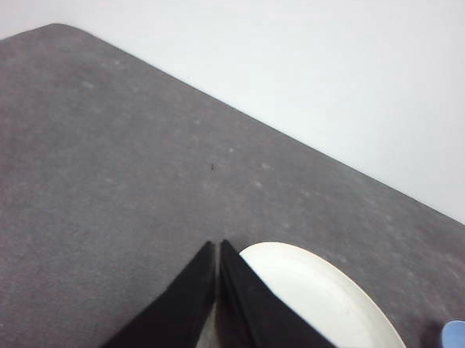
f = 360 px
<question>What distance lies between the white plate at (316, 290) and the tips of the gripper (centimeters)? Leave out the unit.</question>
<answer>31.2</answer>
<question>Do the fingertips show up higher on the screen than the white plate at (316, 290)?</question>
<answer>yes</answer>
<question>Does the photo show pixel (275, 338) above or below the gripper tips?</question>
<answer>below</answer>
